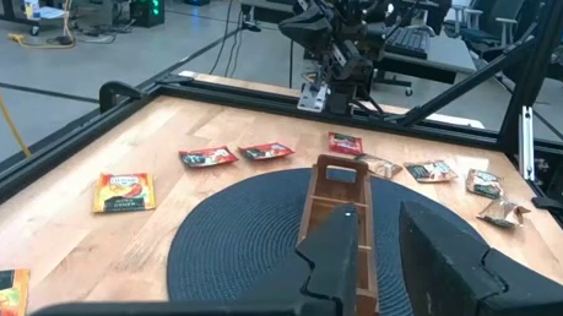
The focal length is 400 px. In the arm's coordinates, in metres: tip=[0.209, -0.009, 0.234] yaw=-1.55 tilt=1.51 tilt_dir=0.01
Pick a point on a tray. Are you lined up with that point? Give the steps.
Tray: pixel (340, 190)
Going straight down, the gripper lands: below the picture
Error right in the picture ≈ 0.029 m
Error up in the picture ≈ 0.370 m
Picture right, in the arm's axes = (cos(yaw), sin(yaw)) = (cos(-1.55), sin(-1.55)) = (0.021, -1.000)
Picture up, in the arm's axes = (-sin(yaw), cos(yaw)) = (1.000, 0.021)
Move = error right · picture right + error up · picture up = 0.029 · (0.021, -1.000) + 0.370 · (1.000, 0.021) = (0.371, -0.021) m
New position = tip + move = (0.209, -0.009) + (0.371, -0.021) = (0.580, -0.030) m
Distance to move = √(0.371² + (-0.021)²) = 0.372 m
Lined up (within 0.02 m)? 0.372 ≥ 0.02, so no
